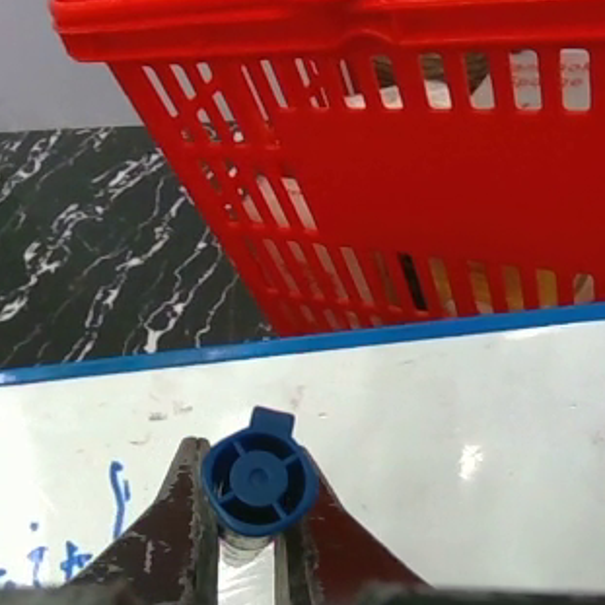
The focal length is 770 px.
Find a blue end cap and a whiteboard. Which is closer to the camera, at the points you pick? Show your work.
Blue end cap: pixel (259, 475), depth: about 9.8 cm
Whiteboard: pixel (510, 448), depth: about 24.3 cm
Depths: 9.8 < 24.3
Closer to the camera: blue end cap
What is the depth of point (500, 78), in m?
0.249
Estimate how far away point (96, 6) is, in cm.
29.4
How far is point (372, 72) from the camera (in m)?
0.267
